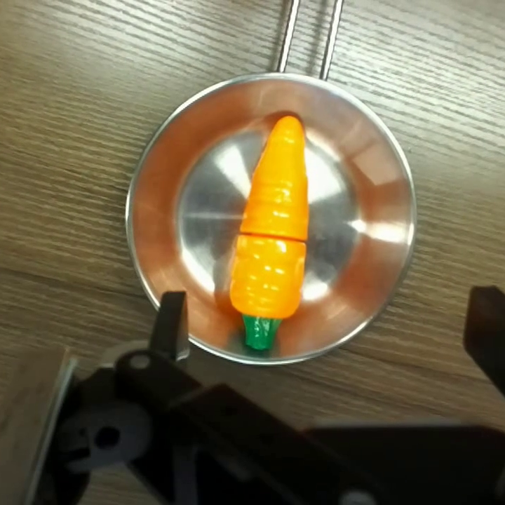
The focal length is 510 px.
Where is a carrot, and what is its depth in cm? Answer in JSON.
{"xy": [269, 251], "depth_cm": 24.0}
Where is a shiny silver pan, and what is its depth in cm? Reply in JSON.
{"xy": [189, 190], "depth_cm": 26.5}
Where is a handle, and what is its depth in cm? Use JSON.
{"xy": [325, 64], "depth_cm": 26.2}
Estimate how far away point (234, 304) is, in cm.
25.0
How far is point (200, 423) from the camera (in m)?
0.090
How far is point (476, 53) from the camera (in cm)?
26.8
